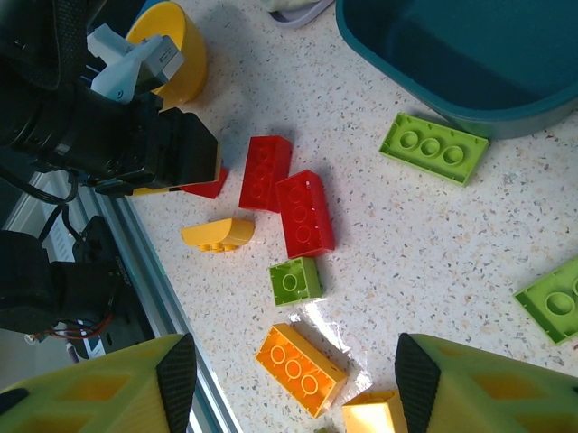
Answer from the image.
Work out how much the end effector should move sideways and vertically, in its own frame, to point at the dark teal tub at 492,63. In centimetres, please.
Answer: Go 13.1 cm to the right and 6.3 cm up.
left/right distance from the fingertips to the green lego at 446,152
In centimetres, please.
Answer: That's 10.1 cm to the right.
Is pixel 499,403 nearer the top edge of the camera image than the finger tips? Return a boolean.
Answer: False.
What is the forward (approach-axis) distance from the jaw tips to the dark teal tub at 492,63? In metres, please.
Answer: Roughly 0.185 m.
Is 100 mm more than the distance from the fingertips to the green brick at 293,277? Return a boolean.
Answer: false
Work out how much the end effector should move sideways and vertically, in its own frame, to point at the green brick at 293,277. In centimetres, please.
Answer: Aligning the claw with the green brick at 293,277 in gripper coordinates takes 0.1 cm to the right and 8.6 cm down.
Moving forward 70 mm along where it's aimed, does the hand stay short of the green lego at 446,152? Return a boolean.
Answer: true
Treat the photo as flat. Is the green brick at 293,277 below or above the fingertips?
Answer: In the photo, the green brick at 293,277 is above the fingertips.
